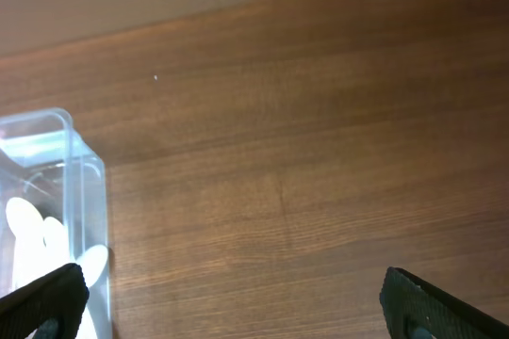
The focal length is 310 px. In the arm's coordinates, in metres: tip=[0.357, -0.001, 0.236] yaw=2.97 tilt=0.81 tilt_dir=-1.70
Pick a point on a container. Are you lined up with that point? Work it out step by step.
Container: pixel (21, 155)
Where the gripper would land if lowered vertically: (242, 288)
Offset right in the image ≈ -0.266 m
Offset up in the image ≈ 0.145 m
Image right, in the arm's axes = (cos(yaw), sin(yaw)) = (cos(2.97), sin(2.97)) = (-0.985, 0.171)
Image up, in the arm's axes = (-sin(yaw), cos(yaw)) = (-0.171, -0.985)
Move = offset right · image right + offset up · image up = -0.266 · (-0.985, 0.171) + 0.145 · (-0.171, -0.985) = (0.237, -0.188) m
Target = tip + move = (0.357, -0.001) + (0.237, -0.188) = (0.594, -0.189) m
Length of the move = √(0.237² + (-0.188)²) = 0.303 m
Lined up (within 0.02 m)? 0.303 ≥ 0.02, so no
